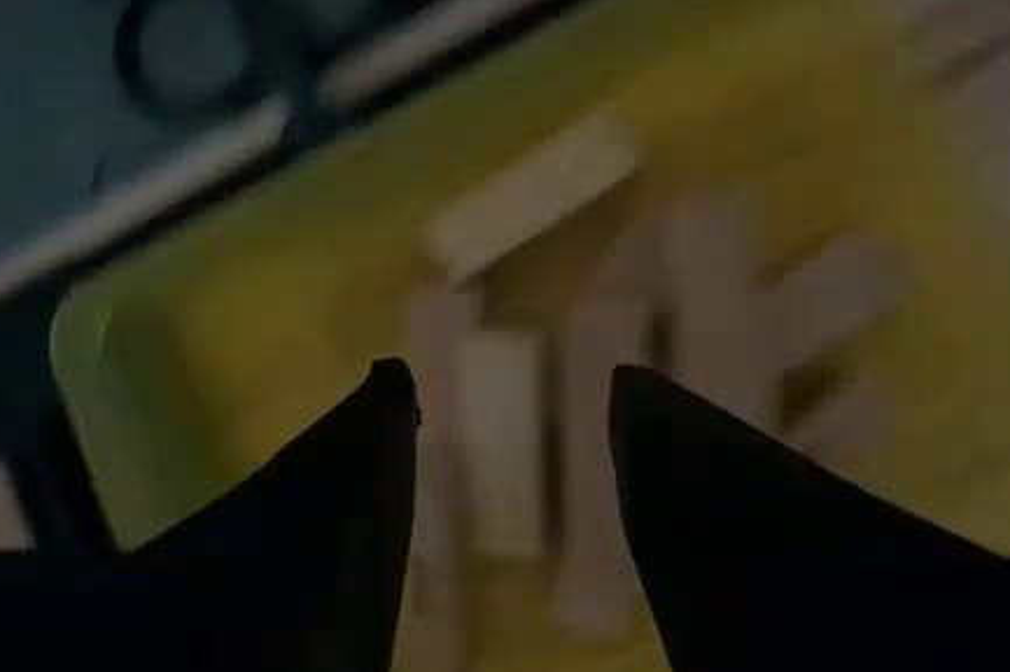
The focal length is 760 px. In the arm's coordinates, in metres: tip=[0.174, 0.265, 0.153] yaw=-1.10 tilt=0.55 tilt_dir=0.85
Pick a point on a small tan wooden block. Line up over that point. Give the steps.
Small tan wooden block: pixel (605, 334)
Where the gripper would land: (581, 400)
Offset right in the image ~ 0.009 m
Offset up in the image ~ 0.019 m
Image right, in the arm's axes = (cos(yaw), sin(yaw)) = (cos(-1.10), sin(-1.10)) = (0.454, -0.891)
Image up, in the arm's axes = (-sin(yaw), cos(yaw)) = (0.891, 0.454)
Move = offset right * image right + offset up * image up = 0.009 * (0.454, -0.891) + 0.019 * (0.891, 0.454) = (0.021, 0.001) m
New position = tip + move = (0.174, 0.265) + (0.021, 0.001) = (0.195, 0.266) m
Length of the move = sqrt(0.021**2 + 0.001**2) = 0.021 m
Already lined up (within 0.02 m)? 0.021 >= 0.02, so no
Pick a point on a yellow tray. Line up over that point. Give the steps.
Yellow tray: pixel (222, 334)
Where the gripper would land: (581, 400)
Offset right in the image ~ -0.136 m
Offset up in the image ~ 0.026 m
Image right, in the arm's axes = (cos(yaw), sin(yaw)) = (cos(-1.10), sin(-1.10)) = (0.454, -0.891)
Image up, in the arm's axes = (-sin(yaw), cos(yaw)) = (0.891, 0.454)
Move = offset right * image right + offset up * image up = -0.136 * (0.454, -0.891) + 0.026 * (0.891, 0.454) = (-0.039, 0.133) m
New position = tip + move = (0.174, 0.265) + (-0.039, 0.133) = (0.135, 0.398) m
Length of the move = sqrt((-0.039)**2 + 0.133**2) = 0.139 m
Already lined up (within 0.02 m)? 0.139 >= 0.02, so no
